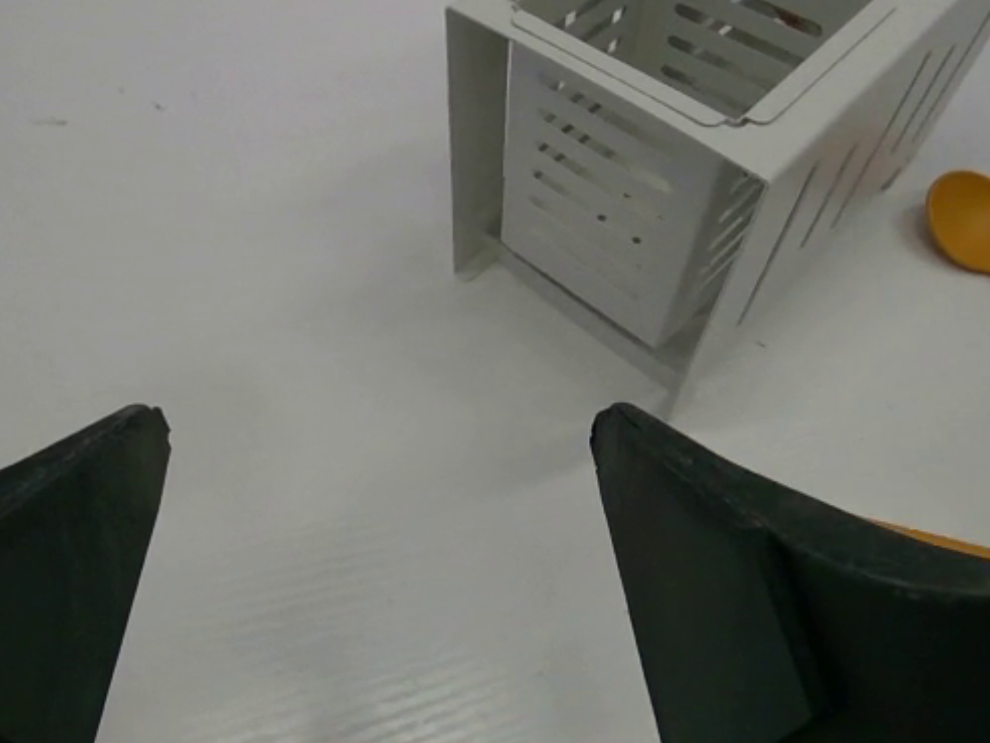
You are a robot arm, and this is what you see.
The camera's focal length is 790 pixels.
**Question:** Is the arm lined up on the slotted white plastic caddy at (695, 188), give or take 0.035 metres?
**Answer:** No

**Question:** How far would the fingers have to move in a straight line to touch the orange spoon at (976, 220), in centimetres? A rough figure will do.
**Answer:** About 31 centimetres

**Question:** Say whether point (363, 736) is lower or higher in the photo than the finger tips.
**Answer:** Lower

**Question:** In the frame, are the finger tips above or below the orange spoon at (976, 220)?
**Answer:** Below

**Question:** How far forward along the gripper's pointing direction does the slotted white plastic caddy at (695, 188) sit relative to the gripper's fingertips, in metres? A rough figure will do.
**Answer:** About 0.08 metres

